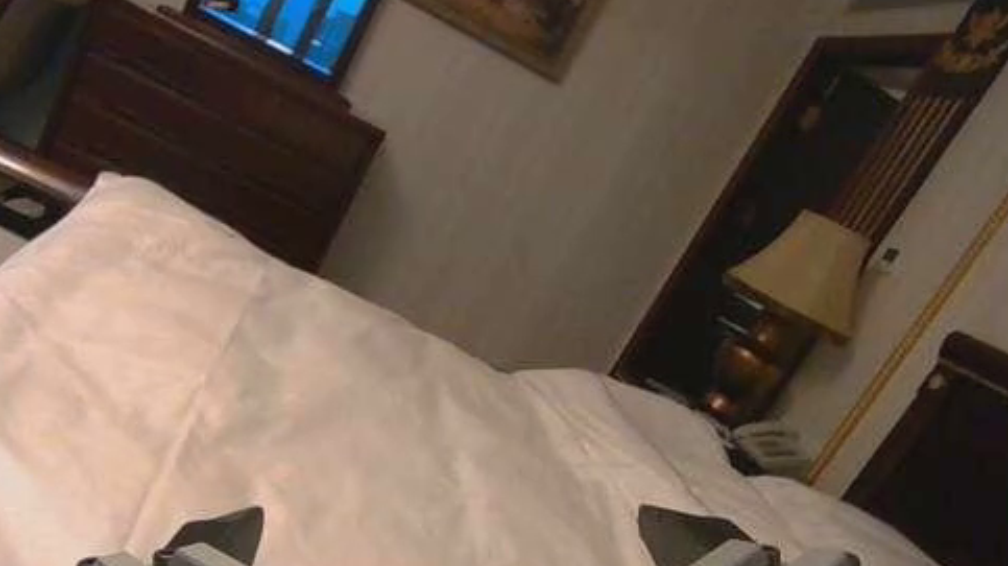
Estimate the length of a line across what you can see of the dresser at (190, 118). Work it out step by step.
Actual span: about 113.9 cm
Opposite edges: (67, 66), (357, 189)
Apparent span = sqrt((357 - 67)^2 + (189 - 66)^2) = 315 px
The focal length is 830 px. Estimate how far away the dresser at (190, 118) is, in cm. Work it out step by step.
Depth = focal length * actual span / apparent span = 830 * 113.9 / 315 = 300.1 cm
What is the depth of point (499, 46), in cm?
356.4
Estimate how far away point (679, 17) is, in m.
3.595
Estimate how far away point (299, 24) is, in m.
3.430
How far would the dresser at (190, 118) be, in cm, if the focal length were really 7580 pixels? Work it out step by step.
Depth = focal length * actual span / apparent span = 7580 * 113.9 / 315 = 2740.8 cm
